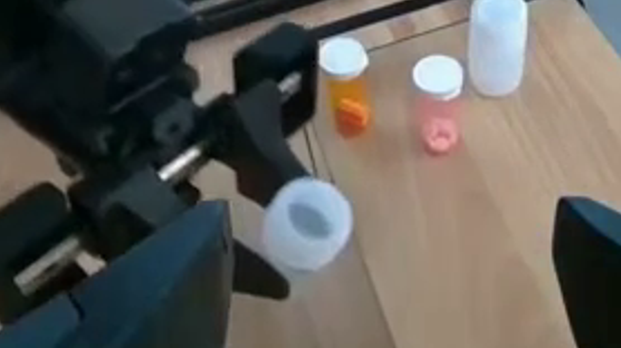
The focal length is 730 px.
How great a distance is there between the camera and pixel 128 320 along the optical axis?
0.231 ft

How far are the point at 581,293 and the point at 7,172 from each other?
0.630 meters

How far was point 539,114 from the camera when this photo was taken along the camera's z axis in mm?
428

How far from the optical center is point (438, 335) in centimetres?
36.7

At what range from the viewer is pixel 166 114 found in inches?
11.85

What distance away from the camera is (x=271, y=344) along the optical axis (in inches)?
17.63

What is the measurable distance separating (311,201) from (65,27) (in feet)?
0.394

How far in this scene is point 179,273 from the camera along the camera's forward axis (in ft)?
0.265

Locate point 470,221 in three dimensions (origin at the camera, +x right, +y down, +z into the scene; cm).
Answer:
(8.8, 2.5, 39.7)

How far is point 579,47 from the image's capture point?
0.451 m

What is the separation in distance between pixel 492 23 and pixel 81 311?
14.31 inches

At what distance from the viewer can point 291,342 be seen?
0.444 metres

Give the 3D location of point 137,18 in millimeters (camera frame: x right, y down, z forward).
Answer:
(-70, -63, 290)

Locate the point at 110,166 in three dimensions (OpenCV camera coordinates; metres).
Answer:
(-0.080, -0.004, 0.296)

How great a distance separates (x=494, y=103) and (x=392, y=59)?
74 millimetres

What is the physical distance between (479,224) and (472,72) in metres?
0.098

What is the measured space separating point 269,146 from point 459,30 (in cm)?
21.6

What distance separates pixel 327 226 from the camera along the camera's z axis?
0.975 feet
